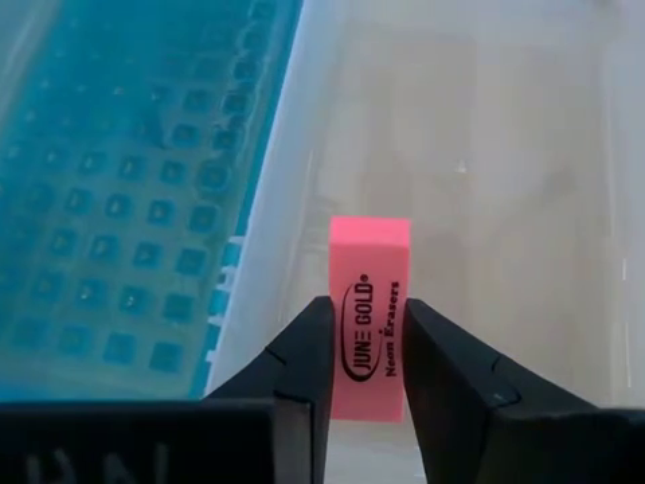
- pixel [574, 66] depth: 178 millimeters.
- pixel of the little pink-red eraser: [370, 319]
